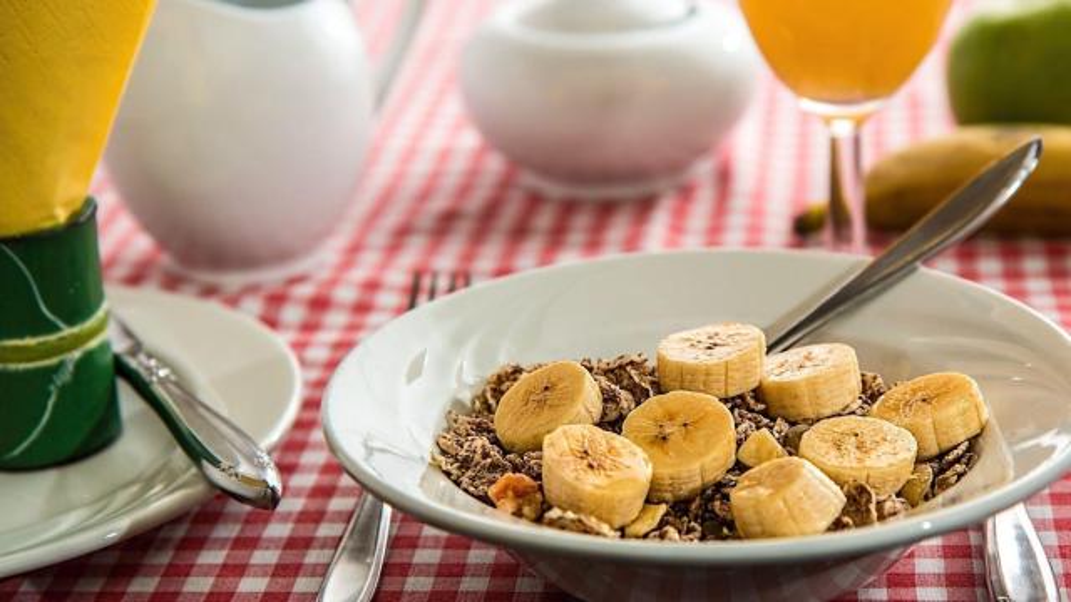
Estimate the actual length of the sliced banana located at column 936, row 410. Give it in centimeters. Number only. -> 3.1
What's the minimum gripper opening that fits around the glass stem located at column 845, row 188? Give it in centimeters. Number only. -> 1.1
